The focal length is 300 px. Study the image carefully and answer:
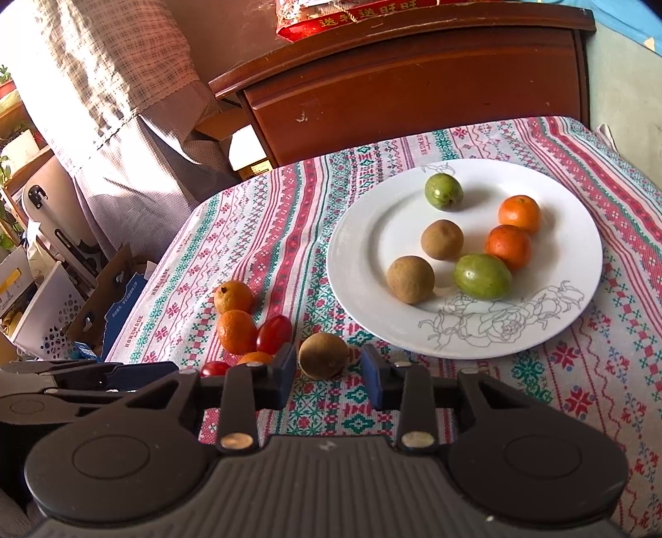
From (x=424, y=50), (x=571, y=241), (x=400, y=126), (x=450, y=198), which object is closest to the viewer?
(x=571, y=241)

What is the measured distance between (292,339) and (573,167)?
0.994 ft

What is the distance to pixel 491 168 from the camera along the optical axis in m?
0.238

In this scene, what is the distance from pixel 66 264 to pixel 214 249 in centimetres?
59.2

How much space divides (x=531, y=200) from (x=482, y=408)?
17.2 cm

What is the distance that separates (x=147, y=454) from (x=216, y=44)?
2.931 feet

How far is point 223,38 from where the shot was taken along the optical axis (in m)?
0.589

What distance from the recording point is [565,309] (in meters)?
0.129

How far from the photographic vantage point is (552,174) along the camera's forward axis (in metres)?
0.223

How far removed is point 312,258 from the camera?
25.4cm

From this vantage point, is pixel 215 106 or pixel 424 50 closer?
pixel 424 50

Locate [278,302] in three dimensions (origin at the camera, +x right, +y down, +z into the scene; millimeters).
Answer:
(-37, 19, 235)

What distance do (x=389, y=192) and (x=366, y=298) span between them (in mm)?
120

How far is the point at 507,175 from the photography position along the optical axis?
0.226 metres

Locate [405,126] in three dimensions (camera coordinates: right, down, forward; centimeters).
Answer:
(9.6, -18.5, 33.5)

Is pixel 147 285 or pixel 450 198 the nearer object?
pixel 450 198

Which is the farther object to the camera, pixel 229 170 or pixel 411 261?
pixel 229 170

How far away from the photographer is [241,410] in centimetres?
6.8

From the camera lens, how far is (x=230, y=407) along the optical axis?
0.069 m

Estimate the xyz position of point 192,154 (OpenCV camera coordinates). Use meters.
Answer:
(-0.248, -0.229, 0.499)

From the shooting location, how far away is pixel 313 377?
168mm

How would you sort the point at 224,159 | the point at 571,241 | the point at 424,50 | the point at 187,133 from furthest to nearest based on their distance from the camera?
the point at 224,159 → the point at 187,133 → the point at 424,50 → the point at 571,241

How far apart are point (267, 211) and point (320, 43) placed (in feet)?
0.679
